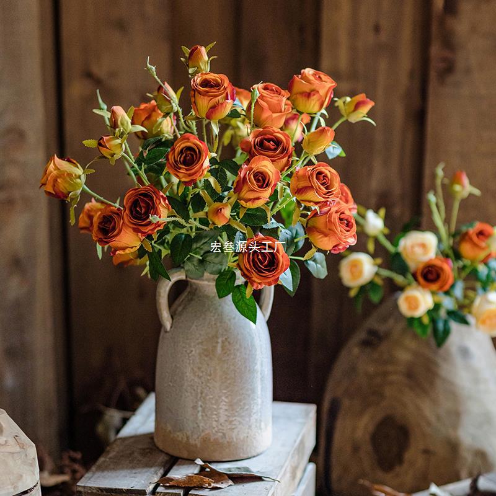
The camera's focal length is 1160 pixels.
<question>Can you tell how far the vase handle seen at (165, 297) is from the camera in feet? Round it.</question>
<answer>5 ft</answer>
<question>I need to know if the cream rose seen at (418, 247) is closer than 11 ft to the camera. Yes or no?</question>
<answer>Yes</answer>
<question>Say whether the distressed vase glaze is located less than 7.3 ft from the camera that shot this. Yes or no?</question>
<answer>Yes</answer>
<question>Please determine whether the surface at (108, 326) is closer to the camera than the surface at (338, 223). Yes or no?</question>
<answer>No</answer>
